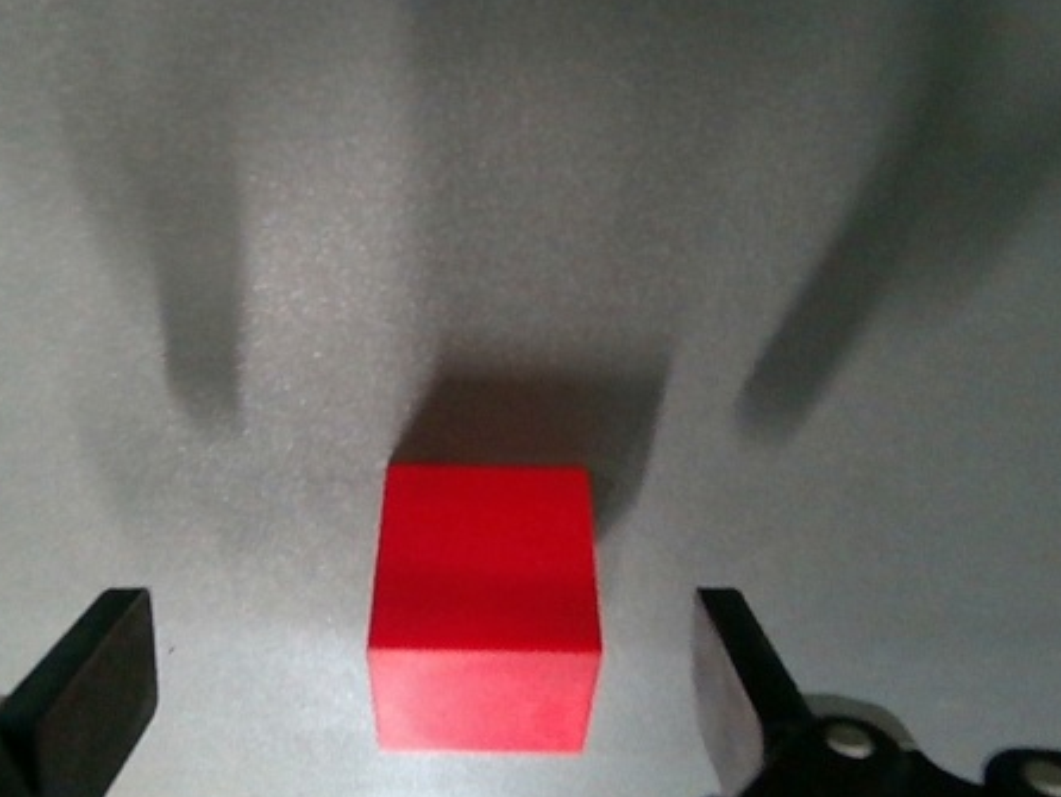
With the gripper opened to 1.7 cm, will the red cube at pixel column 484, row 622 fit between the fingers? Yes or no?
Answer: no
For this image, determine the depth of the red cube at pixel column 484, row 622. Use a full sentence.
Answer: In this image, the depth of the red cube at pixel column 484, row 622 is roughly 14.1 cm.
